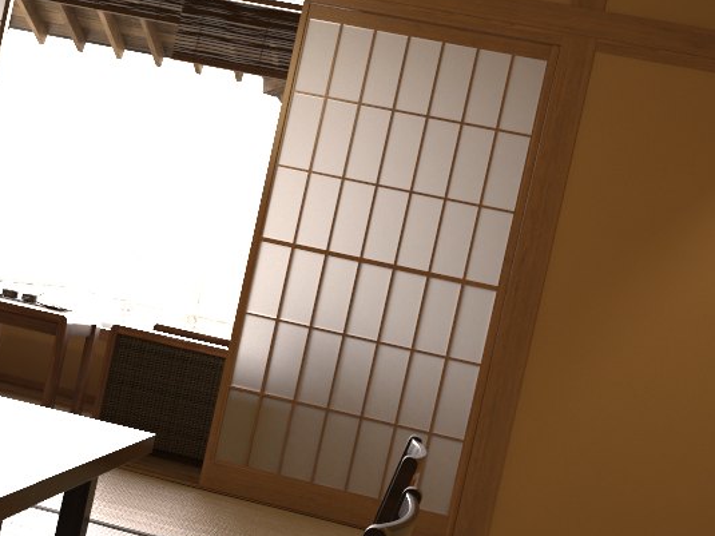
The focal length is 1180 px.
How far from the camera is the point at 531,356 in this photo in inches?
177

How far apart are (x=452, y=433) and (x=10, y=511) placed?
17.3ft

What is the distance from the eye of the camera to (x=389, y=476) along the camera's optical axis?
731 centimetres

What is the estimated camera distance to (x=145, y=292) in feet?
41.1

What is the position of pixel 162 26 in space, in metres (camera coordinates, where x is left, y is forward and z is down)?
(1.29, 7.79, -1.60)

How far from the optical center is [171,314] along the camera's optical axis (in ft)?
36.0

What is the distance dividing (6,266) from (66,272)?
26.9 inches

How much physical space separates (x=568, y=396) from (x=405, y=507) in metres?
2.60

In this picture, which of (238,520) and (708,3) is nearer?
(238,520)

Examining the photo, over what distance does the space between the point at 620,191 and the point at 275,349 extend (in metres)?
3.25

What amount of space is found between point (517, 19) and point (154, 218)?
847 centimetres

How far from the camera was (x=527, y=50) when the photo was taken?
458cm

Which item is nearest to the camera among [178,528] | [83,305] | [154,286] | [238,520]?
[178,528]

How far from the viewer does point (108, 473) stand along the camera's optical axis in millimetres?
4412

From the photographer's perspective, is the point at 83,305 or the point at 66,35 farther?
the point at 83,305

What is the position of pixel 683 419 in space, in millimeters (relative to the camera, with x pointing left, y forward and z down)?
(-1186, 4452, 555)

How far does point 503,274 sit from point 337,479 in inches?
137

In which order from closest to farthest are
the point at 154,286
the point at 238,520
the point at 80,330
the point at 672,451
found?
the point at 238,520, the point at 672,451, the point at 80,330, the point at 154,286

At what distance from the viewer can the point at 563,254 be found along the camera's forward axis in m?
4.51

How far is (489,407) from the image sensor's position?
449 cm

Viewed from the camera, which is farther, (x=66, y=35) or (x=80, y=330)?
(x=66, y=35)

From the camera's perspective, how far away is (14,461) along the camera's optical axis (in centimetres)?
244

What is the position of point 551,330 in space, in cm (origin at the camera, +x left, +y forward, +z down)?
(-72, 450, 24)
